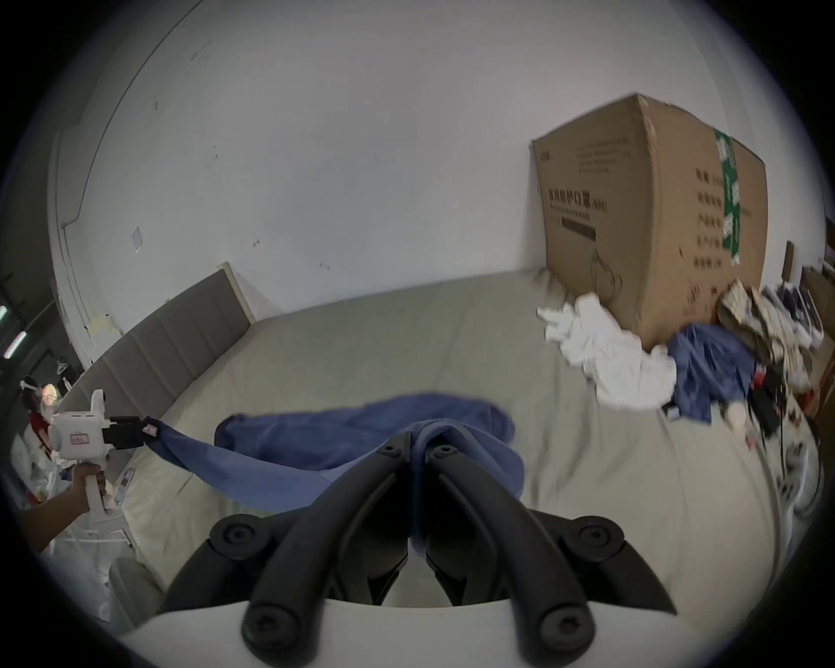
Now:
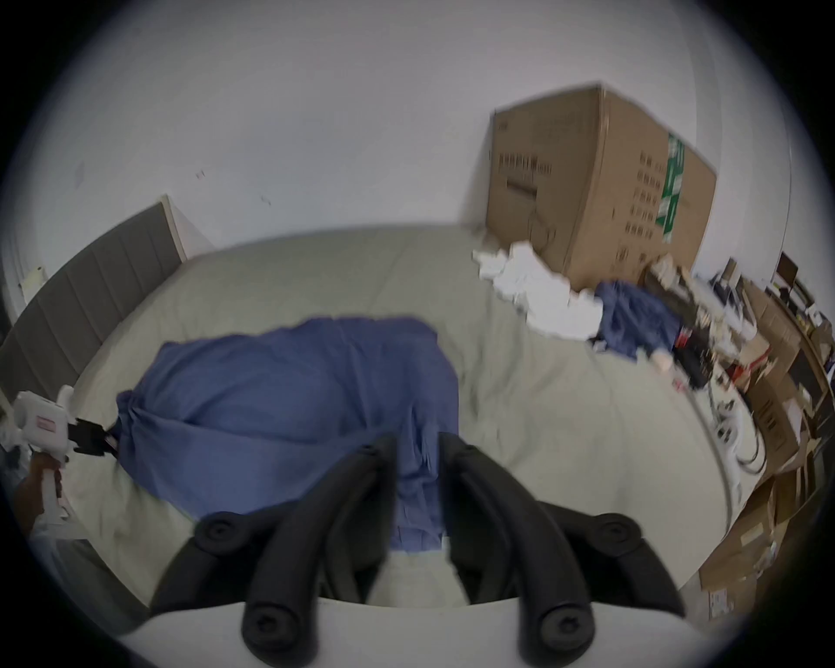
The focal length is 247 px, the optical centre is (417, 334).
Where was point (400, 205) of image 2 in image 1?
[459, 257]
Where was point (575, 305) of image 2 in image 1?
[648, 369]
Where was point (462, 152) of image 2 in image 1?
[511, 193]
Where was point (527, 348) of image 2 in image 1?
[596, 428]
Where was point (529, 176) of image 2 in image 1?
[583, 214]
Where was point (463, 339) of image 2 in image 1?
[529, 424]
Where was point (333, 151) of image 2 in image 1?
[383, 210]
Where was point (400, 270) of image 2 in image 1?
[464, 338]
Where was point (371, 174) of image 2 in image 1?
[424, 229]
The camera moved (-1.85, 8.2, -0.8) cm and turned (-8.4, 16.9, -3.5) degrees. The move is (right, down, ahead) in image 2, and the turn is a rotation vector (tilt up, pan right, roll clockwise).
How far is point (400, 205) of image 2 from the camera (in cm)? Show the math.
Same point in image 1: (459, 257)
Lens distortion: too large to triangulate
Depth ≈ 90.2 cm
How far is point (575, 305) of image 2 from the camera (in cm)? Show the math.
Same point in image 1: (648, 369)
Lens distortion: too large to triangulate
Depth ≈ 41.6 cm
